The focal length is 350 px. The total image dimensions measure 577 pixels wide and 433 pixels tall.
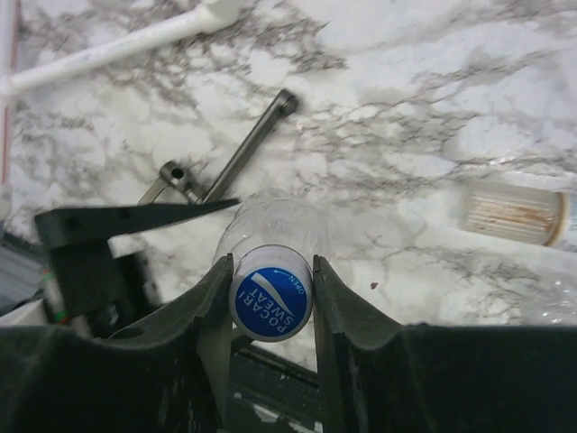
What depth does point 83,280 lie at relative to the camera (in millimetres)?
208

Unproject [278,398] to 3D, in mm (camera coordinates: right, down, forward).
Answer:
(-18, 250, 490)

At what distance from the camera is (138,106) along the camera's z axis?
0.51m

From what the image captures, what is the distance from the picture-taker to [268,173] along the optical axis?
1.491 ft

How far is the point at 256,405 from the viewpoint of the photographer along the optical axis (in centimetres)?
50.2

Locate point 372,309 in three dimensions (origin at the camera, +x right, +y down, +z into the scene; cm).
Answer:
(2.1, 2.3, 9.0)

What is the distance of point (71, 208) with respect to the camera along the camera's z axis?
199 millimetres

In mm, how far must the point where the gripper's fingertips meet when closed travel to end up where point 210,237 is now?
362

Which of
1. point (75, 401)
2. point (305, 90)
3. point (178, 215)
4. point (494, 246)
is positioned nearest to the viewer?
point (75, 401)

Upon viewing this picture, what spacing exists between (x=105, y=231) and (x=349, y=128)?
29.3 cm

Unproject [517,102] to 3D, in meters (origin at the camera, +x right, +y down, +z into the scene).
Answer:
(0.230, -0.118, 0.355)

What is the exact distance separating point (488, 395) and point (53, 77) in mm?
620

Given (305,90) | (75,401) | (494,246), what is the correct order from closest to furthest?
(75,401) < (494,246) < (305,90)

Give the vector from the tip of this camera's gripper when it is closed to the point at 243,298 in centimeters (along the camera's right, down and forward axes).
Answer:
(-1.1, 0.9, -2.2)

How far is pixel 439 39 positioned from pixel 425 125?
3.55 inches

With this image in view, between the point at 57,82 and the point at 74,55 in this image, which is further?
the point at 57,82

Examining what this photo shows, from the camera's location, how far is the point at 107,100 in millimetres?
526

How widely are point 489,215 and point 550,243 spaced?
0.06 meters

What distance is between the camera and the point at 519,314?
37.7cm

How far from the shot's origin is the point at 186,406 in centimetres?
7.2

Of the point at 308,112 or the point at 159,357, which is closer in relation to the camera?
the point at 159,357

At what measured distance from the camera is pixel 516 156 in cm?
36.1

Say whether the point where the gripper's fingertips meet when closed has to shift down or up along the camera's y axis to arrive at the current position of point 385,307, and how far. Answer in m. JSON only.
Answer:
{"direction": "down", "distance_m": 0.087}

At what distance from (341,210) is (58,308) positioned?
0.31 m

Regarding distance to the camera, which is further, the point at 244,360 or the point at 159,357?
the point at 244,360

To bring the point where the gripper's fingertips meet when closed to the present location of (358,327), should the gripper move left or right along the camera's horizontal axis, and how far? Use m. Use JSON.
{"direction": "right", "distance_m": 0.021}

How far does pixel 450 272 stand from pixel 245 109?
31.7 centimetres
